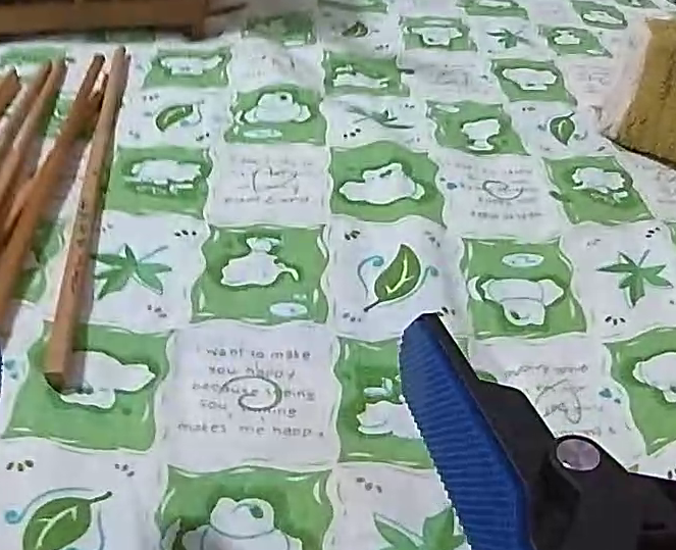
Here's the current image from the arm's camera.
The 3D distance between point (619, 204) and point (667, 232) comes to 0.025 m.
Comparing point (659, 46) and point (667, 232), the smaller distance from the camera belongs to point (667, 232).
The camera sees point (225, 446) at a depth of 0.164 m.
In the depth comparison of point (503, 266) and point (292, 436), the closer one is point (292, 436).
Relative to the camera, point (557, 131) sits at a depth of 0.285 m.
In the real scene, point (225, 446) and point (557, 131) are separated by 0.213 m, point to point.
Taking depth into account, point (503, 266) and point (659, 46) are 0.162 m apart.
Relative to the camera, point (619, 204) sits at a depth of 0.249 m.
